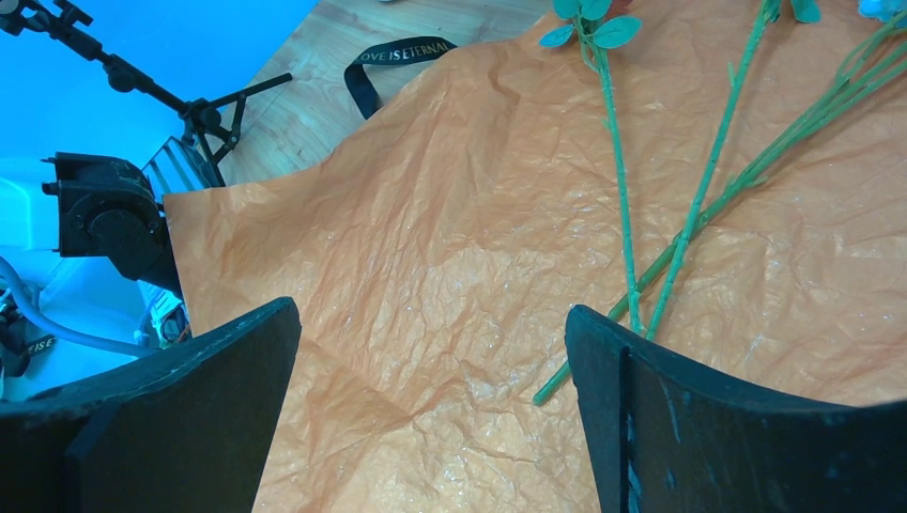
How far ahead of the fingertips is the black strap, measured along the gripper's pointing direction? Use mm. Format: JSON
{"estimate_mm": 365}
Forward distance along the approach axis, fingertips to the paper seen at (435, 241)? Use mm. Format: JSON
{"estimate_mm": 144}
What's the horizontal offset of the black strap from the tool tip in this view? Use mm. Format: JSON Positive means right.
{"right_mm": -33}
